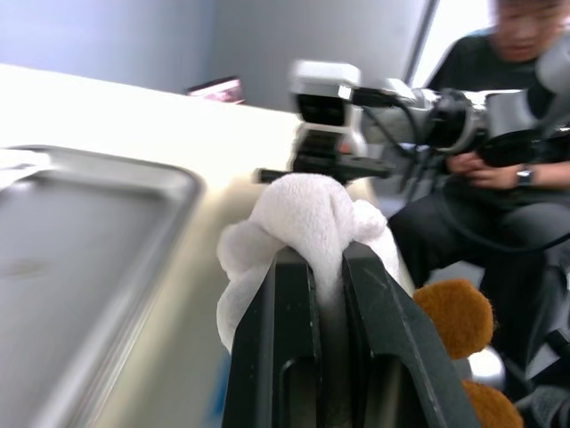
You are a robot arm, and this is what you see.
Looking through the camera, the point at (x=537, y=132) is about 12.8in away.
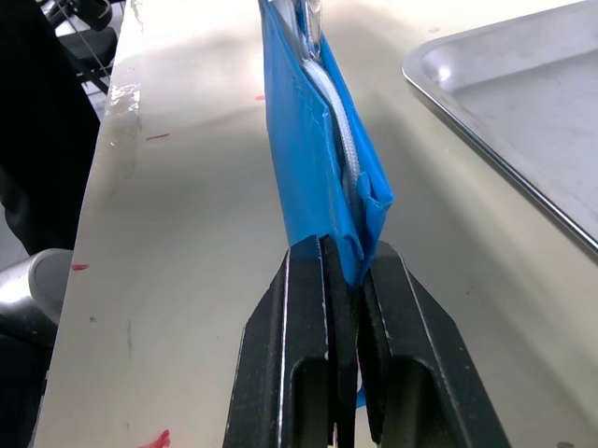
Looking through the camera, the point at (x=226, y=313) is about 5.9in away.
